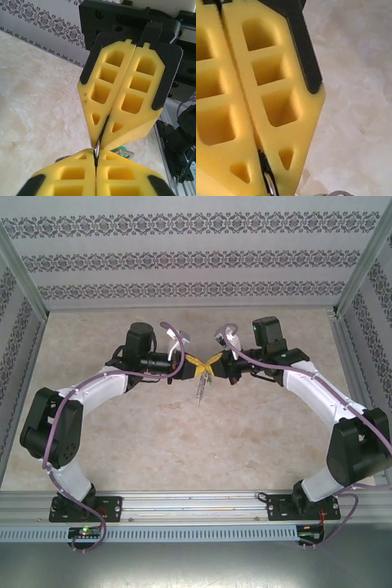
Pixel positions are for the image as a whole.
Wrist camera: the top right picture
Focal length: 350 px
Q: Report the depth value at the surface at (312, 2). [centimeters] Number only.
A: 46.9
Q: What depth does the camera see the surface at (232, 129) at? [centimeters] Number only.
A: 9.9
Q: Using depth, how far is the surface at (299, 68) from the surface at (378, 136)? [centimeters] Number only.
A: 24.8
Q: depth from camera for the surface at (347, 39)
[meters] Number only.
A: 0.415
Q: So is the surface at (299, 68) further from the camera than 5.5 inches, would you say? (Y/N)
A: N
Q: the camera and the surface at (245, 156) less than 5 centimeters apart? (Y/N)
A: N
